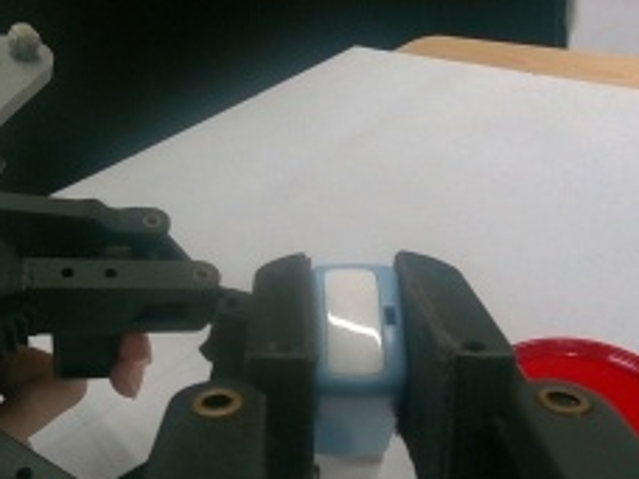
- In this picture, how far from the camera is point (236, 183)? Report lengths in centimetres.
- approximately 41.2 cm
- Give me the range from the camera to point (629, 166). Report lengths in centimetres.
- approximately 33.6 cm
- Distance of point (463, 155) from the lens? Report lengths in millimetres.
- approximately 383 mm
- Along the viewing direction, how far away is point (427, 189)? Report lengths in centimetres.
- approximately 35.9 cm
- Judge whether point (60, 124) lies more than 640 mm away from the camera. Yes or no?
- yes
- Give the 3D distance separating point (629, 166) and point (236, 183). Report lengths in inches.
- approximately 9.3 in
